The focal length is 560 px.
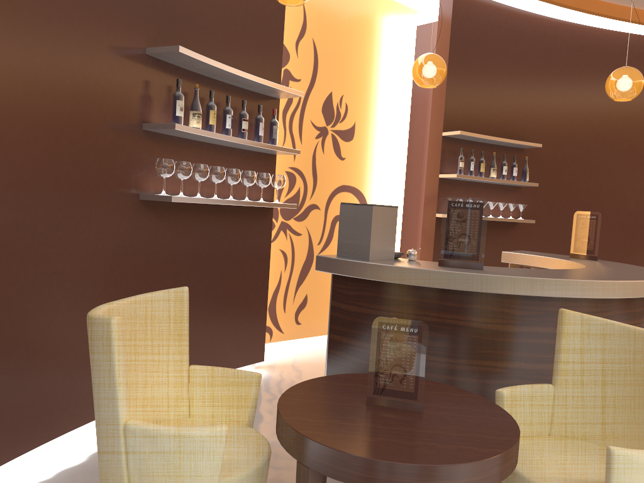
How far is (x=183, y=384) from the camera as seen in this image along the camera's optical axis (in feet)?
7.88

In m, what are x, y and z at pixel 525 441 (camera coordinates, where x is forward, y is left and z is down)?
(2.39, -0.87, 0.85)

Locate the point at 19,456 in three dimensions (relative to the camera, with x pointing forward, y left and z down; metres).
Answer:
(2.84, 1.54, 1.10)

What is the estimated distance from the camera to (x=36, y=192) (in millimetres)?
2674

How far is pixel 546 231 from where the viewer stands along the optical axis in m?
6.80

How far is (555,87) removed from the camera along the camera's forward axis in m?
6.67

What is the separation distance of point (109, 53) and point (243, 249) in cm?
175

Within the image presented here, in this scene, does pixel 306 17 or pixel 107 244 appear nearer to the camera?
pixel 107 244

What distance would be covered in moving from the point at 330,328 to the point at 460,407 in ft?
4.79

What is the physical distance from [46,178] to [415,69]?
10.4 feet

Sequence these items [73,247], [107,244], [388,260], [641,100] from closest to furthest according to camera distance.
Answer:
1. [73,247]
2. [107,244]
3. [388,260]
4. [641,100]

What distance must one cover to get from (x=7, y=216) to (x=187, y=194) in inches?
53.1

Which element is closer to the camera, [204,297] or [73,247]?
[73,247]

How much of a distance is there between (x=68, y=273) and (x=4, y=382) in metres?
0.61

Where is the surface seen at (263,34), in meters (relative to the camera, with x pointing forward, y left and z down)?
(4.27, 0.45, -1.58)

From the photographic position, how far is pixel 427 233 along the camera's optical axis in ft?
20.0

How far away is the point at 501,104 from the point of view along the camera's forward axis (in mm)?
6362

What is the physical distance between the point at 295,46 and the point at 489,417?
439 cm

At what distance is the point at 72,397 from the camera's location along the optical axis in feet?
9.91

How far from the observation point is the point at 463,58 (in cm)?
602

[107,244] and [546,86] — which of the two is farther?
[546,86]

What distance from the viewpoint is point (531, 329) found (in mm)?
3078

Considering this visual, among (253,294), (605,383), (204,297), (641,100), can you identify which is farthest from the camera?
(641,100)
